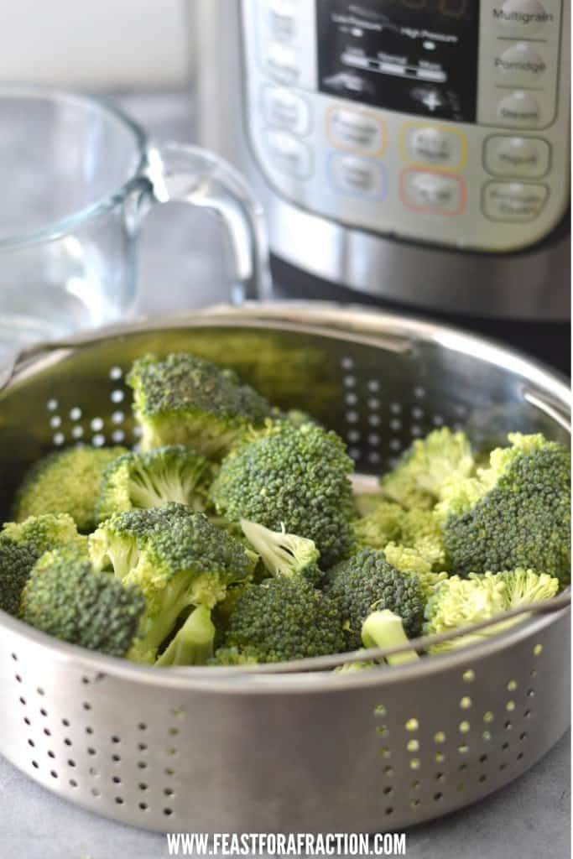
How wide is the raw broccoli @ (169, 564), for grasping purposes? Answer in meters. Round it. Close to 0.06 m.
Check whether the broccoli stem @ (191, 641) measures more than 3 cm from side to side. No
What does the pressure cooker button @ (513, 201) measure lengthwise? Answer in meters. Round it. 0.03 m end to end.
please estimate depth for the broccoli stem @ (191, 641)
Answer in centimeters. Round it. The broccoli stem @ (191, 641) sits about 63 cm away.
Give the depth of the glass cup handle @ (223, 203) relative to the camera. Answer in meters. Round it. About 0.82 m.
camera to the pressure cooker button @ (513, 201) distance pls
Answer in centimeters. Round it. It's roughly 76 cm from the lens.
